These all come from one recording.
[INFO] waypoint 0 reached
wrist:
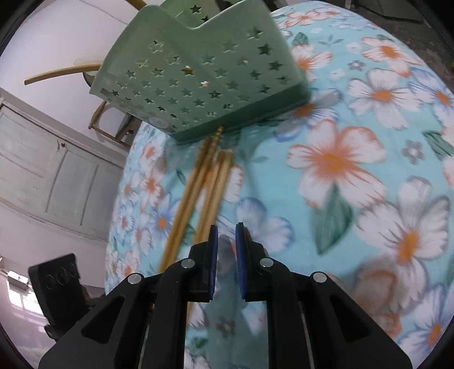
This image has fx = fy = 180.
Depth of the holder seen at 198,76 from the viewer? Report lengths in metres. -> 0.112
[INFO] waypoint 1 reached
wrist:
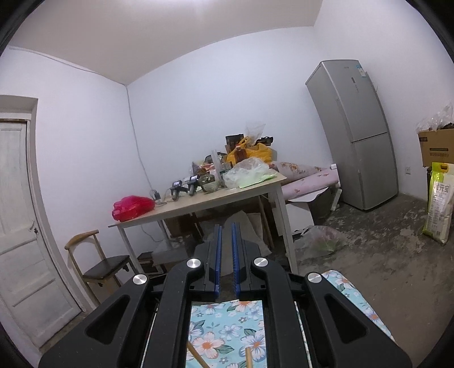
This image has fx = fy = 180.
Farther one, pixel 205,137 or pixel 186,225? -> pixel 205,137
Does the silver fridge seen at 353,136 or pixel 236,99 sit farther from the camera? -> pixel 236,99
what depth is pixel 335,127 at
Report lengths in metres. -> 1.546
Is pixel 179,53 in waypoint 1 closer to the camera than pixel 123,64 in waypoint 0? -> No
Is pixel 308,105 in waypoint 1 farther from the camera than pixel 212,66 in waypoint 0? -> Yes
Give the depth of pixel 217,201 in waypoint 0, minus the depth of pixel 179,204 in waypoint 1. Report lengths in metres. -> -0.931
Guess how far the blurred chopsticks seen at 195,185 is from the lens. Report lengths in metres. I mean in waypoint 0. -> 0.162
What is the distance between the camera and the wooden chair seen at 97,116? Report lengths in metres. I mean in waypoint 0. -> 1.162
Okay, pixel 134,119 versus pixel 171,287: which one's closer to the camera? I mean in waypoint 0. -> pixel 171,287
